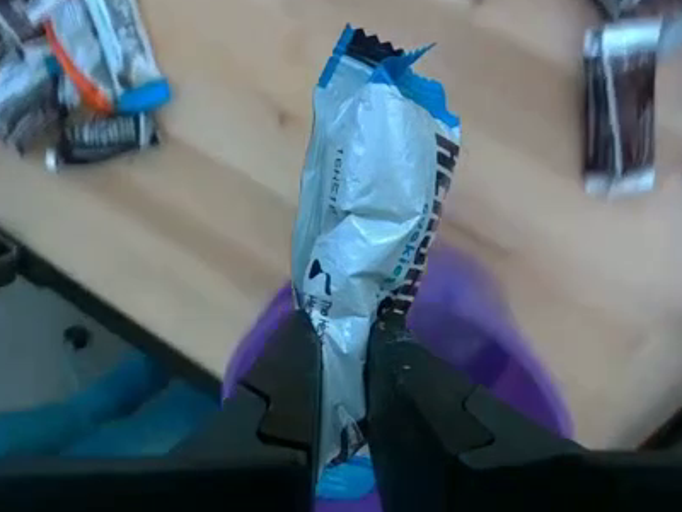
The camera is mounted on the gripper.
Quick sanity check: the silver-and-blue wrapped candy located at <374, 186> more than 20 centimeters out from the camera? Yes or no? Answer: No
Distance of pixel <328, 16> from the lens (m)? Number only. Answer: 0.293
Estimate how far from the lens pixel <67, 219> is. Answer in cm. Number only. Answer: 37.8
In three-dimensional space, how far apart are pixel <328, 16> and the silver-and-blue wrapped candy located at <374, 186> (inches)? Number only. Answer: 8.9
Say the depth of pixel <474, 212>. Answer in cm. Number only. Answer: 30.6
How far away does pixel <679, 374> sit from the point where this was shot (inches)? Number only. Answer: 12.0
